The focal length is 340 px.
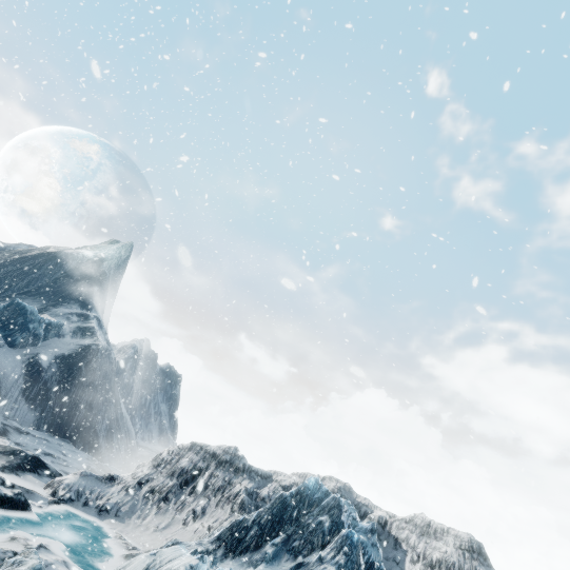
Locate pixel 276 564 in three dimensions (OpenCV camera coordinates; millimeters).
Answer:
(-339, 10220, 11835)

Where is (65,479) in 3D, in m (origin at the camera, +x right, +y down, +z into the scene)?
(-10.36, 9.22, 15.07)

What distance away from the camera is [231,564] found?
11.6 m

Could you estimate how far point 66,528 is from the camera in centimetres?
1211

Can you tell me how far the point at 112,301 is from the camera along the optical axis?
62908 millimetres

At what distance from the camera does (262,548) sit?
12.5 metres

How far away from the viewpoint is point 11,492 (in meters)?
11.1

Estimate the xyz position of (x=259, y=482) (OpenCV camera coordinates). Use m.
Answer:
(-1.49, 11.25, 18.60)

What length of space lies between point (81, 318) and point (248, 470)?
37299 mm

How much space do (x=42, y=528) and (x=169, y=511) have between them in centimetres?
601

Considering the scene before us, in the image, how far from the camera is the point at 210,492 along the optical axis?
17.0m

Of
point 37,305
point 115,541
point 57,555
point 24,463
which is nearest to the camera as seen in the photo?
point 57,555

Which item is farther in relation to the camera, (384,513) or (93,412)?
(93,412)

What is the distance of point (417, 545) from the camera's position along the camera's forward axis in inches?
569

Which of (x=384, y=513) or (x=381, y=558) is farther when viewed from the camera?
(x=384, y=513)

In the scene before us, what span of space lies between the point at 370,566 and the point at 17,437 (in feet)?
79.1

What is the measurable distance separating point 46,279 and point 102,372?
22.5m

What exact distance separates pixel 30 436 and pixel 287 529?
73.9 ft

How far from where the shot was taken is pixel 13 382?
29.2 metres

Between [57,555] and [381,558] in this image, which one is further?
[381,558]

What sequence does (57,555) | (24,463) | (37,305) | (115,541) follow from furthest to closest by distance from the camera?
(37,305) > (24,463) > (115,541) > (57,555)

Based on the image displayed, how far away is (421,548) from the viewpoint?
14240 millimetres

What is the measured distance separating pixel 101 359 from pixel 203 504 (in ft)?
94.1
